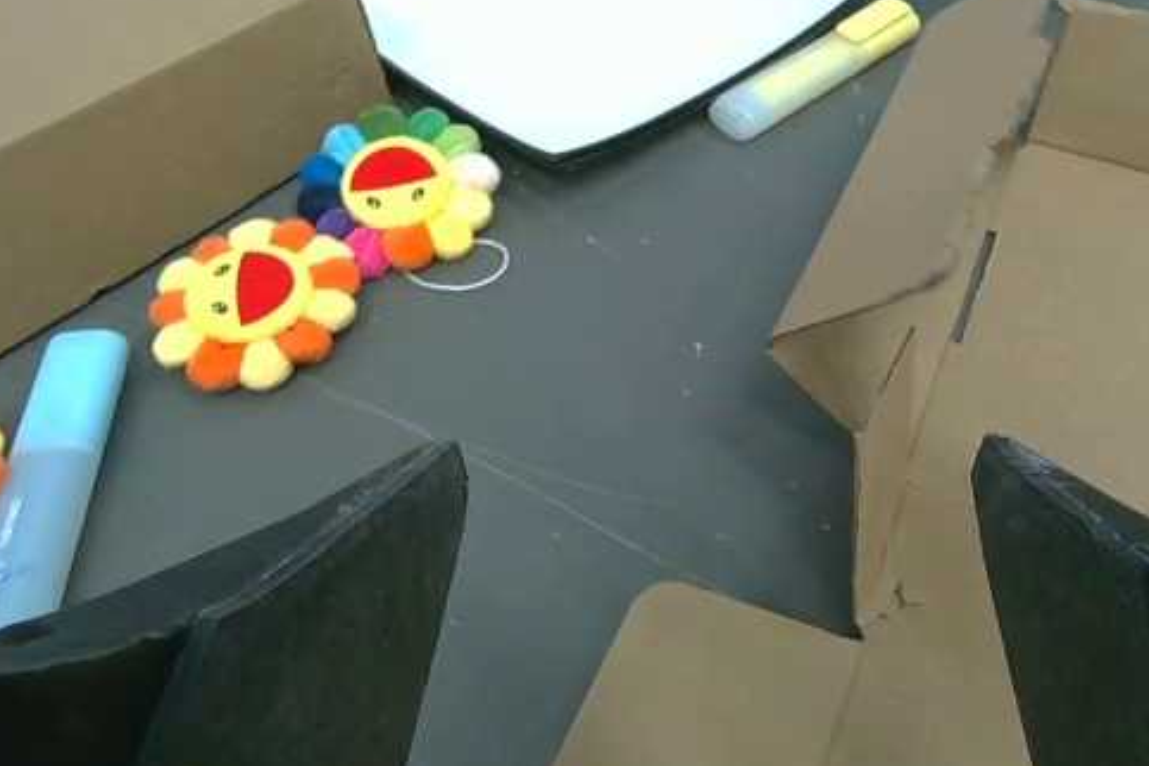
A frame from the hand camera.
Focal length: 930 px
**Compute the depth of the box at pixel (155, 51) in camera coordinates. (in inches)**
12.4 in.

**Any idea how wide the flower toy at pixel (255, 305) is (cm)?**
6.5 cm.

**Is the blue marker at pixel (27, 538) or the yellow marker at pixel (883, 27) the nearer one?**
The blue marker.

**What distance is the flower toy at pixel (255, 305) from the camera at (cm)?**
29.9 cm.

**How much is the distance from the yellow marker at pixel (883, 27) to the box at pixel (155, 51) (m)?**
0.289 m.

